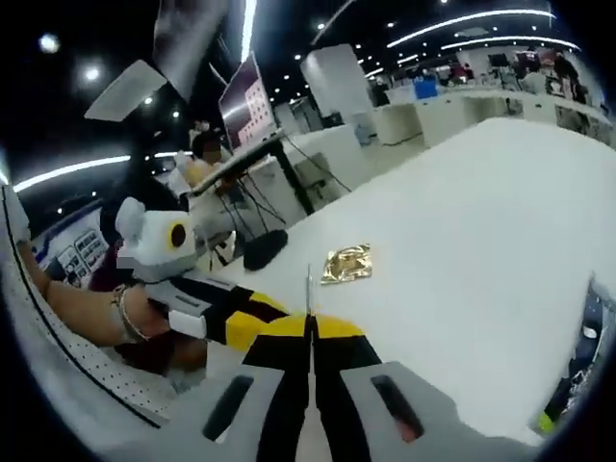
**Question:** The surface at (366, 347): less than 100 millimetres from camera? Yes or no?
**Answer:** Yes

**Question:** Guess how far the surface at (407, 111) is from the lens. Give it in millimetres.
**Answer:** Depth: 2807 millimetres.

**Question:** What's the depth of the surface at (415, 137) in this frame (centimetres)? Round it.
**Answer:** I'd estimate 308 centimetres.

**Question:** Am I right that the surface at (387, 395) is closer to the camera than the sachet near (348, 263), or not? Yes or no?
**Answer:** Yes

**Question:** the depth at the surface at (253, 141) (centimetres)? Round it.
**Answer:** 55 centimetres.

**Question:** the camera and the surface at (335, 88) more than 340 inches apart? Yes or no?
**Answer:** No

